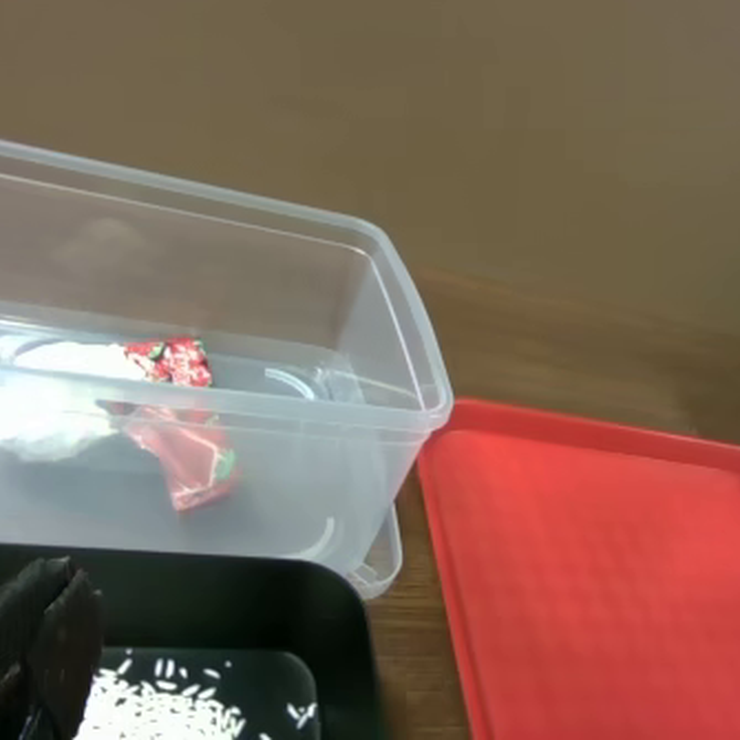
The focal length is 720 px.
The black tray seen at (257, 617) — how far ahead of the fingertips along the approach axis?
[1] 4.9 inches [2] 0.8 inches [3] 1.4 inches [4] 2.7 inches
[1] 4.9 inches
In the image, to point at the black tray, up or down for the end effector?
[1] down [2] up
[1] down
Looking at the image, is the black tray situated on the gripper's left or right?
[1] right [2] left
[2] left
